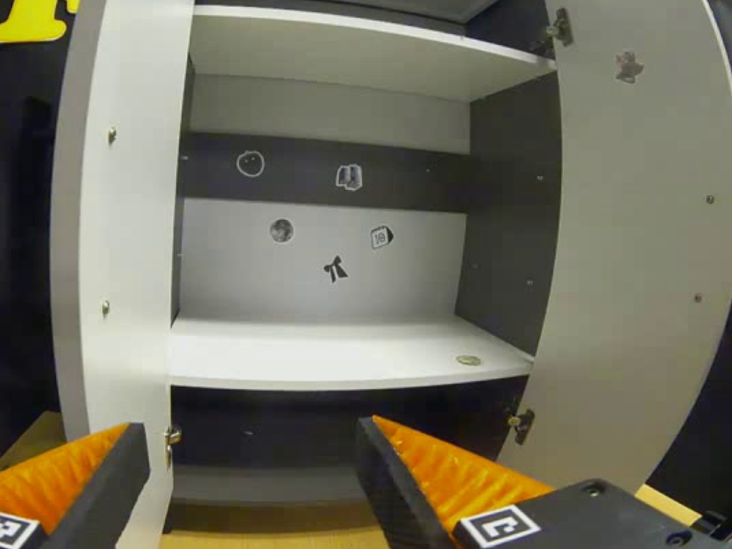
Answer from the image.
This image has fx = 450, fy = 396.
(1) Would you say the spot at pixel (452, 414) sits under 50 centimeters away from the camera?
Options: No | Yes
Solution: No
(2) Which is more close to camera, the spot at pixel (153, 324) or the spot at pixel (48, 475)?
Options: the spot at pixel (153, 324) | the spot at pixel (48, 475)
Solution: the spot at pixel (48, 475)
(3) which one closer to camera, the spot at pixel (325, 328) or the spot at pixel (146, 366)?
Options: the spot at pixel (325, 328) | the spot at pixel (146, 366)
Solution: the spot at pixel (146, 366)
(4) Estimate the camera's range to the spot at pixel (596, 182).
Options: 46.6 centimeters | 24.9 centimeters
Solution: 46.6 centimeters
(5) Give the 3D distance separating the spot at pixel (279, 336) and the spot at pixel (146, 366).
Options: 55.0 centimeters | 94.5 centimeters | 32.0 centimeters | 162.4 centimeters
Solution: 32.0 centimeters
(6) depth from camera for the spot at pixel (279, 336)
Options: 38.8 centimeters | 61.9 centimeters | 24.3 centimeters | 15.2 centimeters
Solution: 61.9 centimeters
(7) What is the true 3D distance from the spot at pixel (48, 475) to the spot at pixel (153, 324)?
Options: 35.6 centimeters | 51.7 centimeters | 24.5 centimeters
Solution: 24.5 centimeters
